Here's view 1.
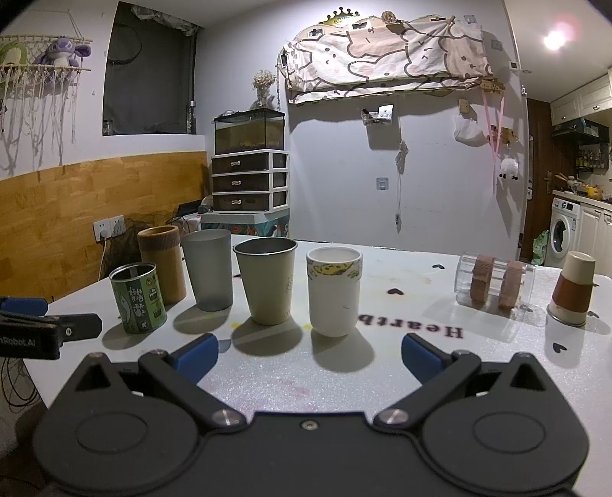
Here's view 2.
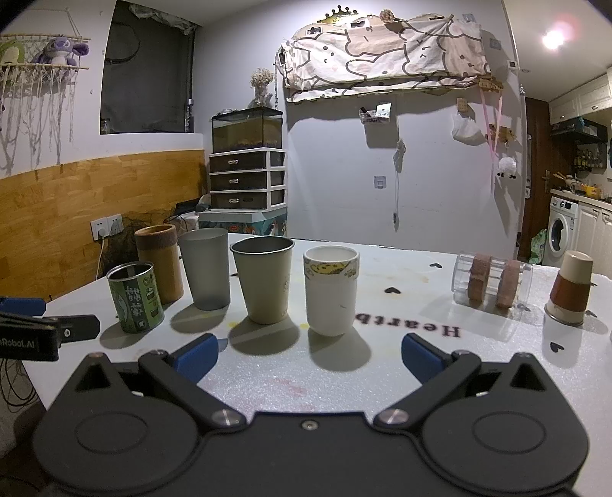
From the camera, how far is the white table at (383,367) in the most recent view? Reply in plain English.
I'd say 28.0 cm.
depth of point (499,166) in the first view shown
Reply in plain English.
Somewhere near 94.7 cm.
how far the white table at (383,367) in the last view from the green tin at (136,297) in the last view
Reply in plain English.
It comes to 31.7 cm.
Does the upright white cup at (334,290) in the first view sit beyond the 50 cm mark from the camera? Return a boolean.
False
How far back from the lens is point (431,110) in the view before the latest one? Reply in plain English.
100.5 cm or so.
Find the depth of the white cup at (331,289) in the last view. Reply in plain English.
30.6 cm, roughly.
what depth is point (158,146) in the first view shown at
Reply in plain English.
Its depth is about 120.6 cm.
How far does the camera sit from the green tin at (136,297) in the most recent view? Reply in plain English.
32.2 cm from the camera.
